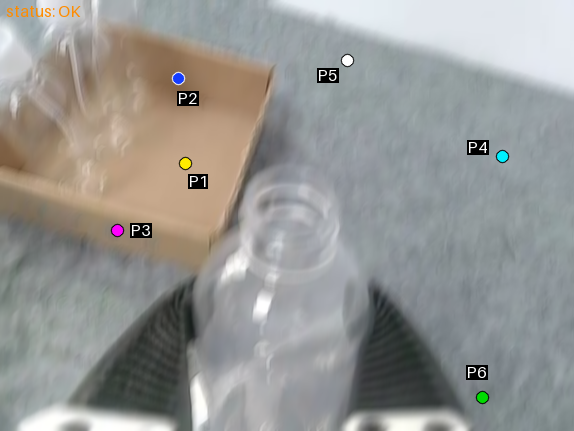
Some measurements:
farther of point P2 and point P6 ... point P2
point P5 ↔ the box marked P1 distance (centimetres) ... 18.8
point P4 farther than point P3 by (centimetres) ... 10.3
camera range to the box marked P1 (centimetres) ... 31.9
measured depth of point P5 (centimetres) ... 40.1
